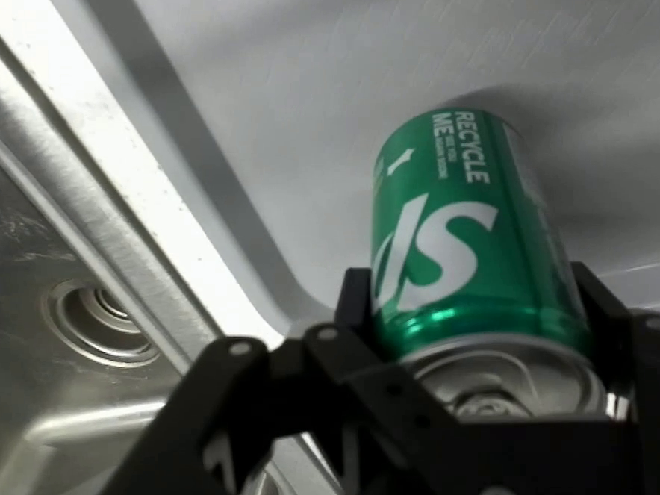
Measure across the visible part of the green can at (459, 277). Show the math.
True size ≈ 5.5 cm
Edges: (374, 306), (560, 244)
Size in the image = √((560 - 374)² + (306 - 244)²) = 196 px
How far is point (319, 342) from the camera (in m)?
0.120
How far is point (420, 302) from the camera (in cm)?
13.1
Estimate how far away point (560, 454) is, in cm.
8.6
